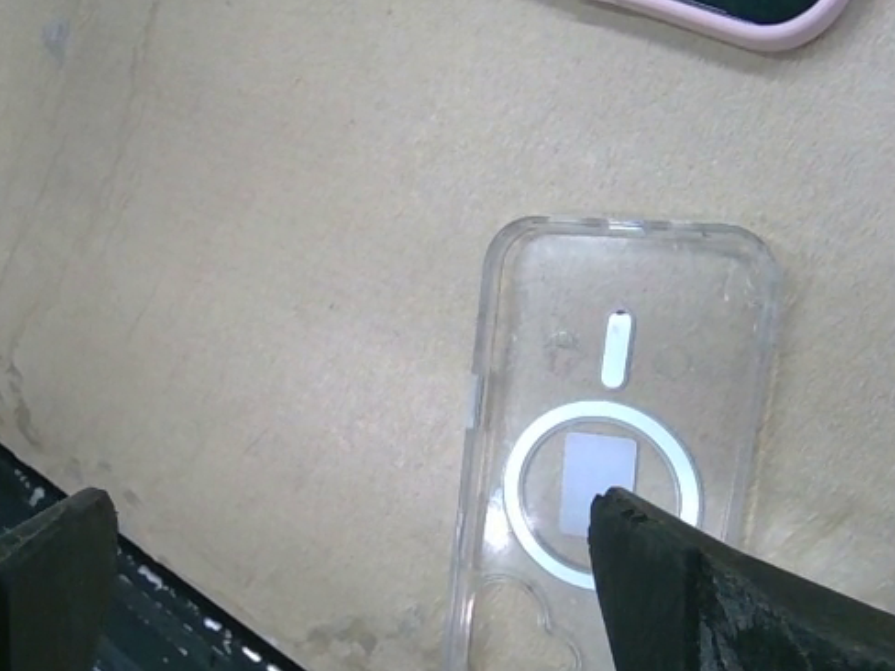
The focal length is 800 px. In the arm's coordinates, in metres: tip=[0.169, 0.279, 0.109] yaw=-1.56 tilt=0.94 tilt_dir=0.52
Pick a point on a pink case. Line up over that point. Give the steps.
Pink case: pixel (765, 39)
Where the gripper would land: (542, 443)
Error right in the image ~ 0.055 m
Error up in the image ~ 0.099 m
Image right, in the arm's axes = (cos(yaw), sin(yaw)) = (cos(-1.56), sin(-1.56)) = (0.011, -1.000)
Image up, in the arm's axes = (-sin(yaw), cos(yaw)) = (1.000, 0.011)
Move = error right * image right + error up * image up = 0.055 * (0.011, -1.000) + 0.099 * (1.000, 0.011) = (0.100, -0.054) m
Goal = tip + move = (0.169, 0.279) + (0.100, -0.054) = (0.269, 0.225) m
Length of the move = sqrt(0.100**2 + (-0.054)**2) = 0.114 m
Lined up to begin with (within 0.02 m)? 0.114 >= 0.02, so no
